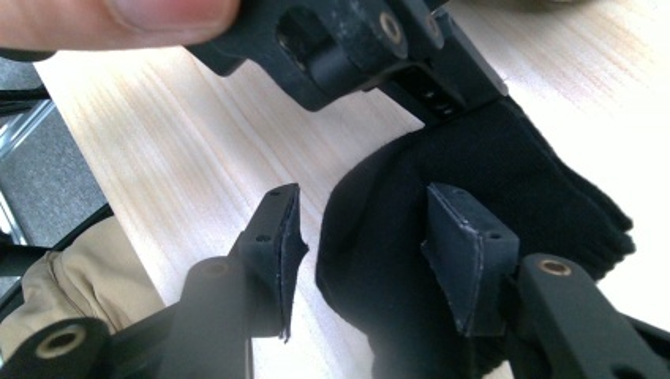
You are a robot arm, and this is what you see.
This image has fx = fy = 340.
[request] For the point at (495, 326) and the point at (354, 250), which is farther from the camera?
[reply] The point at (354, 250).
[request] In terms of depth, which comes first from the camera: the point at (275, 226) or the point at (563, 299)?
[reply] The point at (563, 299).
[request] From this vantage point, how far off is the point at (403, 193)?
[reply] ~93 millimetres.
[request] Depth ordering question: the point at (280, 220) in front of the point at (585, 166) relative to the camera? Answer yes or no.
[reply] Yes.
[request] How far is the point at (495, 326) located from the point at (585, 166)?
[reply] ~85 millimetres.
